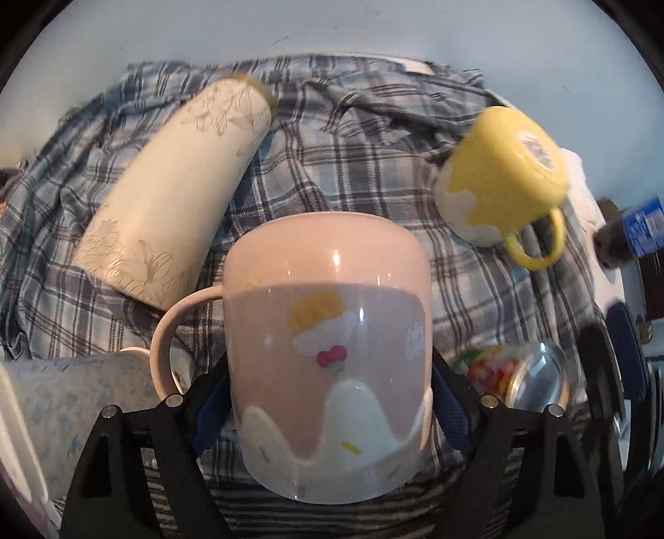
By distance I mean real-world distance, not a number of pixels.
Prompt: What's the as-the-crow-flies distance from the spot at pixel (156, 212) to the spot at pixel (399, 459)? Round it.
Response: 14 centimeters

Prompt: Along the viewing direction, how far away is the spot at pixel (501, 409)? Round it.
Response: 6 centimeters

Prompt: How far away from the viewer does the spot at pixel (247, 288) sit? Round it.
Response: 7 centimeters

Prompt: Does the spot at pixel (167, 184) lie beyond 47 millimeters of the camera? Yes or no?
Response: yes

